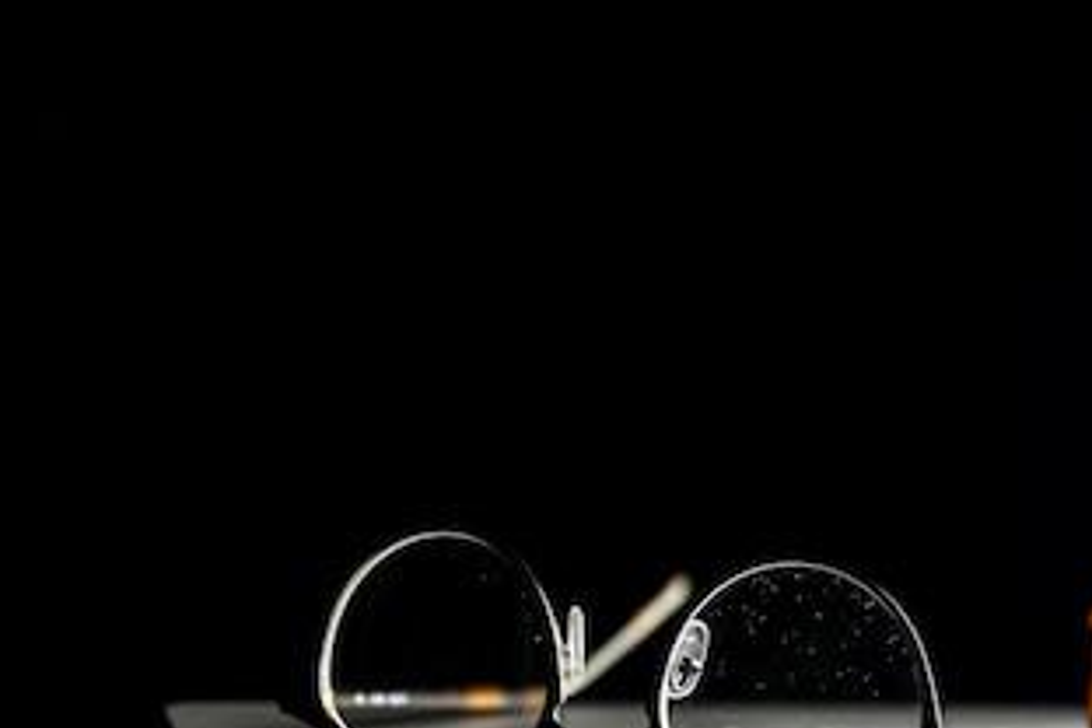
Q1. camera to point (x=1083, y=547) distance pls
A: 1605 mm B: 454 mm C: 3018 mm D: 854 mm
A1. D

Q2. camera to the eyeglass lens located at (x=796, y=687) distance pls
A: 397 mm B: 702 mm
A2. B

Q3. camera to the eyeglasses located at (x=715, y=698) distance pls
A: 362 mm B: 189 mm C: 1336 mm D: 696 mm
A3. D

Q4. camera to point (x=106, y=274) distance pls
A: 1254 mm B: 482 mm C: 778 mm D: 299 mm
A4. C

